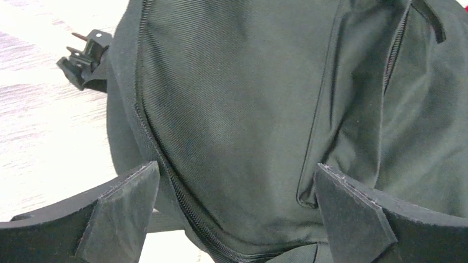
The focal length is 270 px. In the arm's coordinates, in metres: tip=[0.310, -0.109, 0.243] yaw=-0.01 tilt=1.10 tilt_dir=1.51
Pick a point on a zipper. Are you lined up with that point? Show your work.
Zipper: at (224, 255)
Where the gripper would land if it went straight down: (228, 175)
Offset right in the image ≈ -0.002 m
Offset up in the image ≈ -0.058 m
Image right, in the arm's axes = (cos(yaw), sin(yaw)) = (cos(-0.01), sin(-0.01)) = (1.000, -0.010)
Image up, in the arm's axes = (-sin(yaw), cos(yaw)) = (0.010, 1.000)
Move = offset right · image right + offset up · image up = -0.002 · (1.000, -0.010) + (-0.058) · (0.010, 1.000) = (-0.003, -0.058) m
Goal = tip + move = (0.310, -0.109) + (-0.003, -0.058) = (0.307, -0.167) m
Distance to move = √((-0.003)² + (-0.058)²) = 0.058 m
Lined up (within 0.02 m)? 0.058 ≥ 0.02, so no
